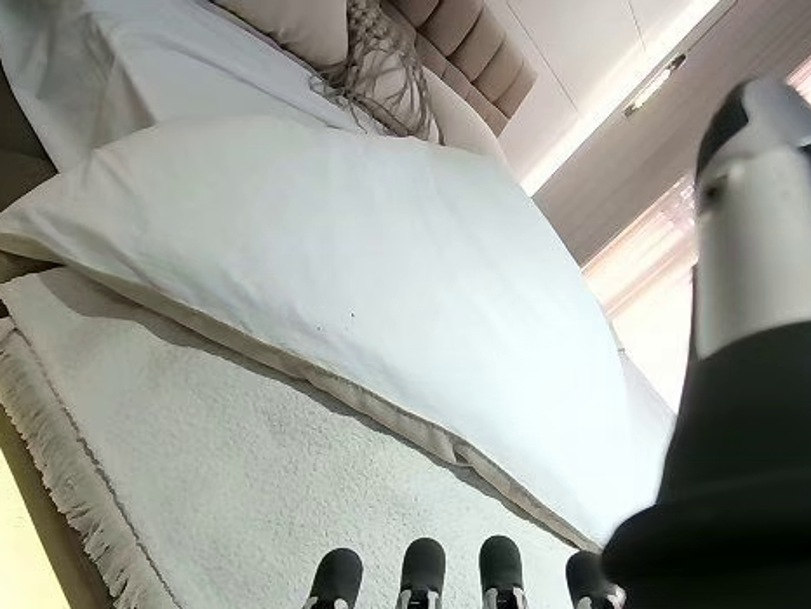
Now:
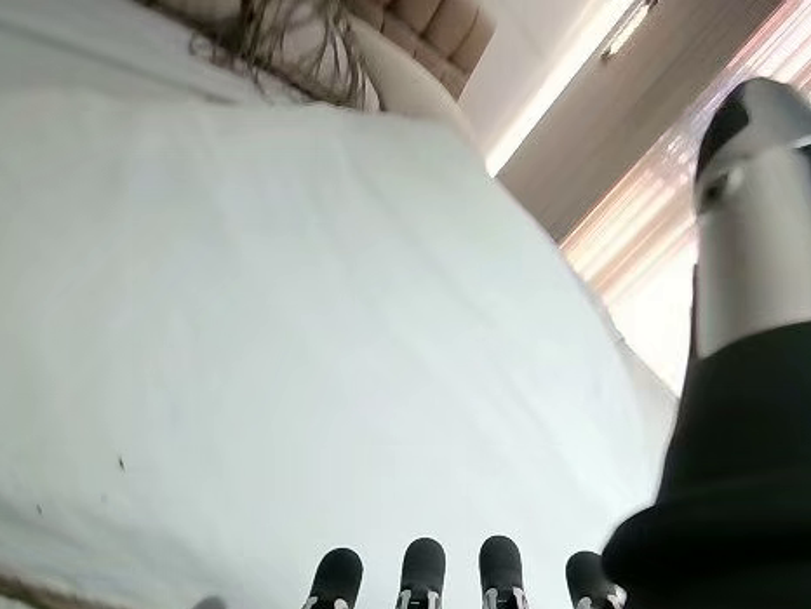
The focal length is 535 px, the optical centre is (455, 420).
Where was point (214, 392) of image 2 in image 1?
[381, 298]
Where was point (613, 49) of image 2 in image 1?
[637, 104]
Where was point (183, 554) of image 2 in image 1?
[374, 368]
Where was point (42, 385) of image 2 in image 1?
[308, 279]
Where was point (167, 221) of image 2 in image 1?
[347, 207]
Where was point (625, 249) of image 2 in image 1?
[635, 281]
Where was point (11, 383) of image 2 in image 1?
[295, 276]
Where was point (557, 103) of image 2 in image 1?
[584, 146]
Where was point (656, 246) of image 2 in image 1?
[664, 280]
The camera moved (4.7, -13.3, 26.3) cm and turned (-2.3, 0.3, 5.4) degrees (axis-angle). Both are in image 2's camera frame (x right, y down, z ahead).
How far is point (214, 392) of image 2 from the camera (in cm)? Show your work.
Same point in image 1: (381, 298)
Lens distortion: small
Without the rotation = (381, 298) rotated by (2.3, -0.3, -5.4) degrees = (365, 283)
Disparity in x = 365 - 214 = 151 px
Pixels from centre = 365 - 455 = -90 px
Depth = (focal length * move right - pixels from centre * move ahead) / disparity = (535 * 4.7 - (-90) * 26.3) / 151 = (2514.5 - (-2367)) / 151 = 4881.5 / 151 = 32.3 cm
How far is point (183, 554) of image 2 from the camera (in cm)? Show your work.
Same point in image 1: (374, 368)
Lens distortion: small
Without the rotation = (374, 368) rotated by (2.3, -0.3, -5.4) degrees = (365, 354)
Disparity in y = 354 - 554 = -200 px
Pixels from centre = 354 - 420 = -66 px
Depth = (focal length * move down - pixels from centre * move ahead) / disparity = (535 * (-13.3) - (-66) * 26.3) / (-200) = (-7115.5 - (-1735.8)) / (-200) = -5379.7 / (-200) = 26.9 cm
